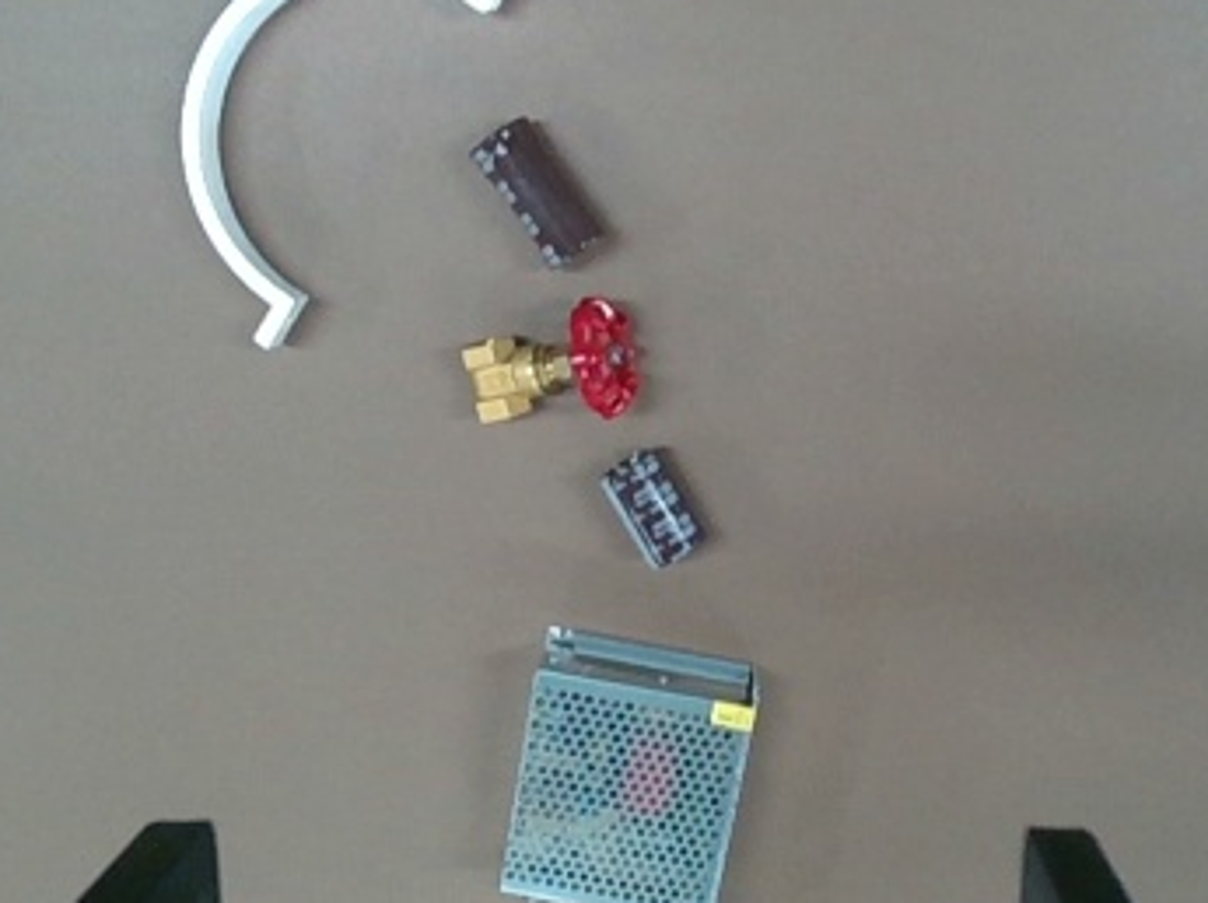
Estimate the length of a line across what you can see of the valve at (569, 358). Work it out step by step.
True size ≈ 7.5 cm
Edge pixels: (463, 362), (635, 357)
Size in the image = √((635 - 463)² + (362 - 357)²) = 172 px
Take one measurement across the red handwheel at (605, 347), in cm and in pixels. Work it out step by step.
True size ≈ 5.1 cm
Edge pixels: (605, 299), (605, 418)
Size in the image = 418 - 299 = 119 px
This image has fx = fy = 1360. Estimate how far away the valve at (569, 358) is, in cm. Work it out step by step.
Depth = focal length × true size / size in the image = 1360 × 7.5 / 172 = 59.3 cm
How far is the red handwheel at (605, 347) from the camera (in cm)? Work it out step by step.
Depth = focal length × true size / size in the image = 1360 × 5.1 / 119 = 58.3 cm
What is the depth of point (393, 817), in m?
0.65
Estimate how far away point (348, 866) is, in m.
0.65
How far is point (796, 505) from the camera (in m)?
0.62
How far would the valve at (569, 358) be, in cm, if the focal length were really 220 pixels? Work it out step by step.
Depth = focal length × true size / size in the image = 220 × 7.5 / 172 = 9.6 cm
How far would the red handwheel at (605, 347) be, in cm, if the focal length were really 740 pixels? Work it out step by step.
Depth = focal length × true size / size in the image = 740 × 5.1 / 119 = 31.7 cm
